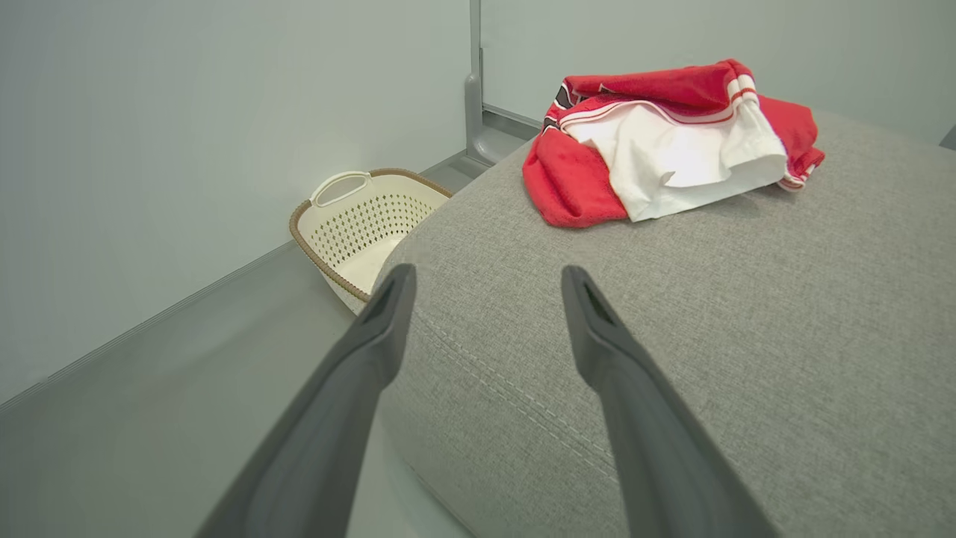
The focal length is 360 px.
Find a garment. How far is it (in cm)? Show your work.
Pixel: (675, 125)
Opposite edges: (527, 158), (812, 122)
Size in the image = sqrt((812 - 527)^2 + (158 - 122)^2) = 287 px
Physical size: about 20.2 cm
Depth = focal length * physical size / size in the image = 360 * 20.2 / 287 = 25.3 cm
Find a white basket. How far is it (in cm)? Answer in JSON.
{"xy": [346, 229], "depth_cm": 67.8}
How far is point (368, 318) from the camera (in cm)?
8.4
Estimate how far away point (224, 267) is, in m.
0.56
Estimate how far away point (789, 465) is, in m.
0.15
